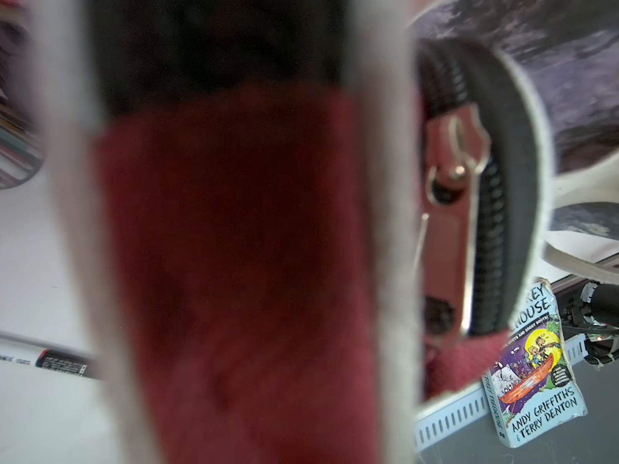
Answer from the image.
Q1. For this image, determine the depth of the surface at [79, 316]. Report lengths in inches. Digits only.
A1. 10.8

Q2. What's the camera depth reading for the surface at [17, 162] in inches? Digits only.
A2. 9.5

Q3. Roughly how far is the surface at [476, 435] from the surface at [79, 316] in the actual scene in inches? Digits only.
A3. 21.1

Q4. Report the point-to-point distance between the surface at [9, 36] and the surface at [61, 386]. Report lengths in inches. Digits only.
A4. 12.5

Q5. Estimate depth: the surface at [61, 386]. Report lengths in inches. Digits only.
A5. 10.6

